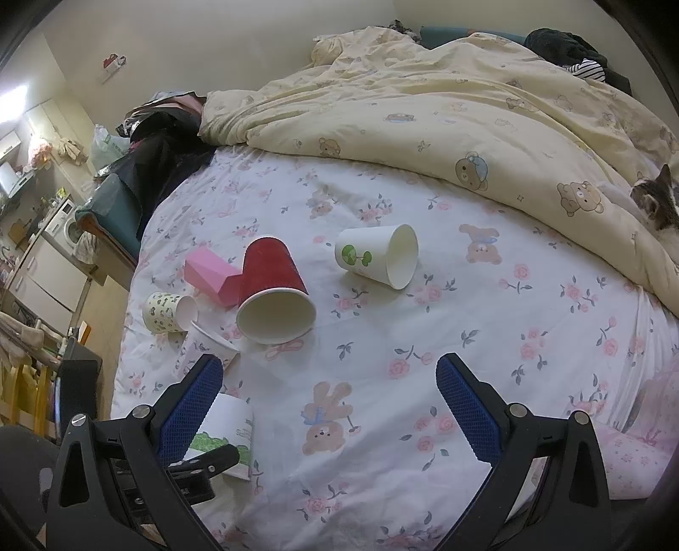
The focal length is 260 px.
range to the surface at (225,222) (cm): 49.4
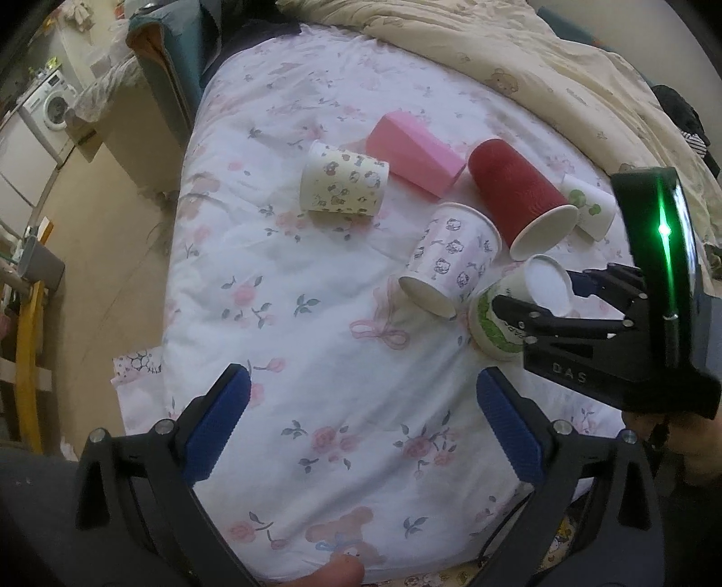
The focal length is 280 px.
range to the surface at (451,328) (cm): 23.0
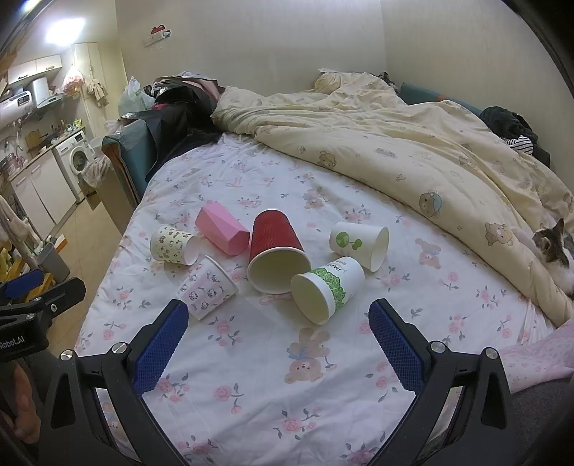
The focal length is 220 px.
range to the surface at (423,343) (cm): 6.7
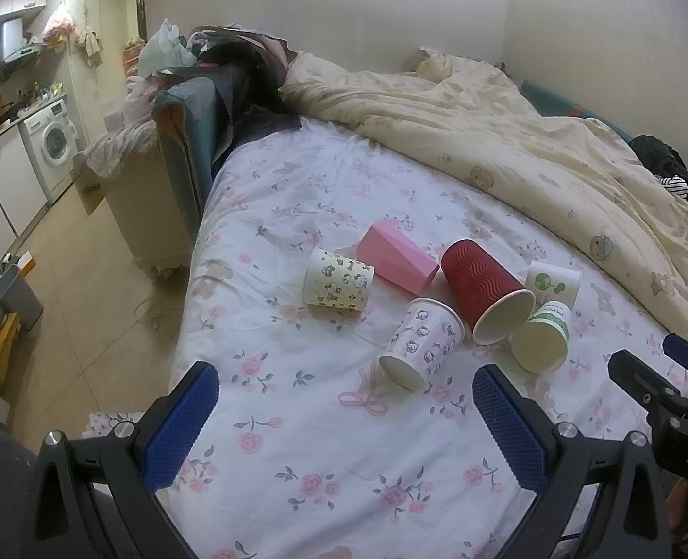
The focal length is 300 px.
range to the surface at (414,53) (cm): 123.6
